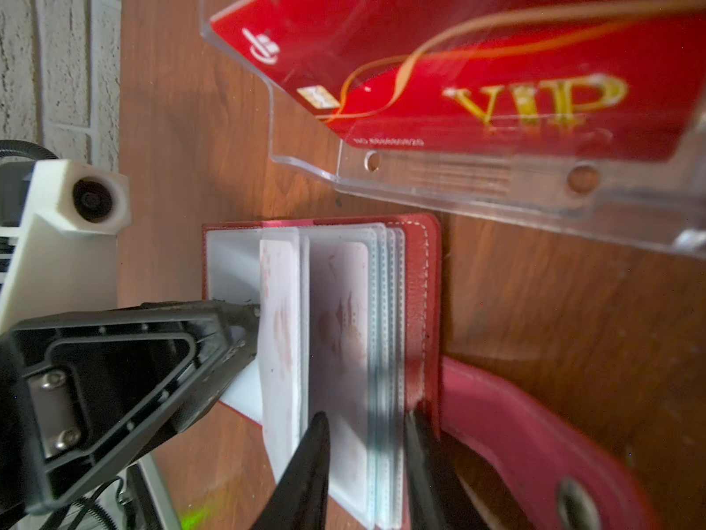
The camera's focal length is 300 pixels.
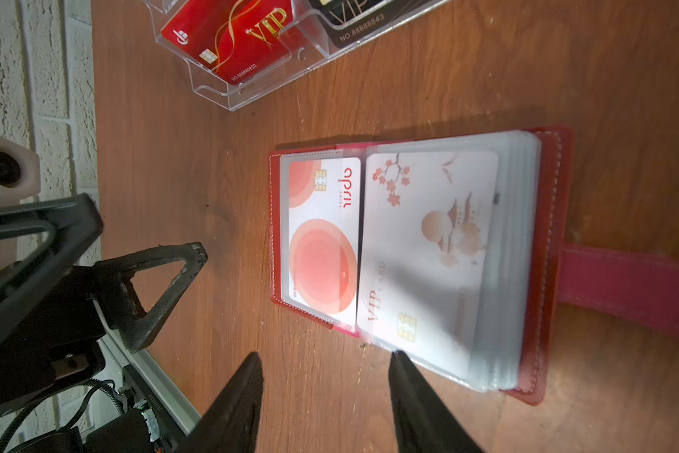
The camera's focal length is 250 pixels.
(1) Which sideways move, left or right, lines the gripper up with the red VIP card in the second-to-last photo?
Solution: right
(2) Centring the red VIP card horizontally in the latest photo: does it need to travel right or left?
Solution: right
